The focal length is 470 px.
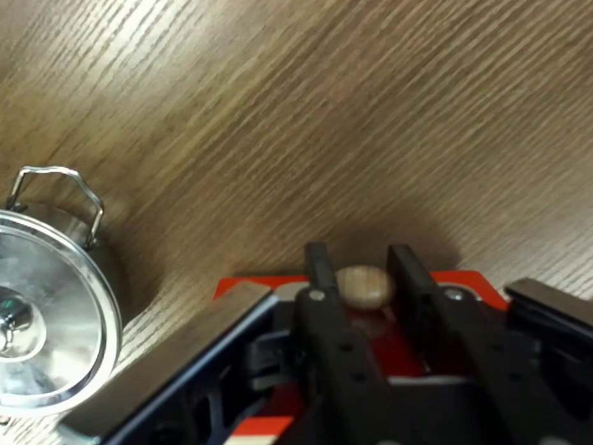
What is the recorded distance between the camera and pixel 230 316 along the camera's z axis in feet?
0.373

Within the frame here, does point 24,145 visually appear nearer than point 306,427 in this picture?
No

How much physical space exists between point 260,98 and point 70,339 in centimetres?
13.3

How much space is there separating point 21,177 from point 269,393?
13.6 centimetres

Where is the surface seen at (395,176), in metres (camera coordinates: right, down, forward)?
(0.043, -0.020, 0.202)

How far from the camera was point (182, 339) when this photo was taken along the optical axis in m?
0.107

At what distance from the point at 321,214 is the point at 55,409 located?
15.1 centimetres

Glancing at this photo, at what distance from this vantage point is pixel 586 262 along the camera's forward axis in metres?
0.210

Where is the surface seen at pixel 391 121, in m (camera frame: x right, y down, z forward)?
(0.040, -0.042, 0.196)

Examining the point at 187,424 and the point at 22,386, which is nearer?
the point at 187,424

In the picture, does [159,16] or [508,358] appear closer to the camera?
[508,358]

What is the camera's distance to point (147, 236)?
21.7 cm

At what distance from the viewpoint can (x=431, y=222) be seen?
0.682 ft

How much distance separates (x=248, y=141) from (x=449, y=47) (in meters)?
0.089

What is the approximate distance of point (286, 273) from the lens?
0.220m

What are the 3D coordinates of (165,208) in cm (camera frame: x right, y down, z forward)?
(-6.0, -0.7, 21.2)

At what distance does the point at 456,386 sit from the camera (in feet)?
0.301

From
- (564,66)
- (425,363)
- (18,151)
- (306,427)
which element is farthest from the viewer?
(18,151)

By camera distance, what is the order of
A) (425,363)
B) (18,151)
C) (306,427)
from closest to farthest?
(306,427) → (425,363) → (18,151)

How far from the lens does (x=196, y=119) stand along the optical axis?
7.84 inches

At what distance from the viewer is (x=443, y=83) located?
0.190m

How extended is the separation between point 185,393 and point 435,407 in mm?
48

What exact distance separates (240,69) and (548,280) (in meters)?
0.165
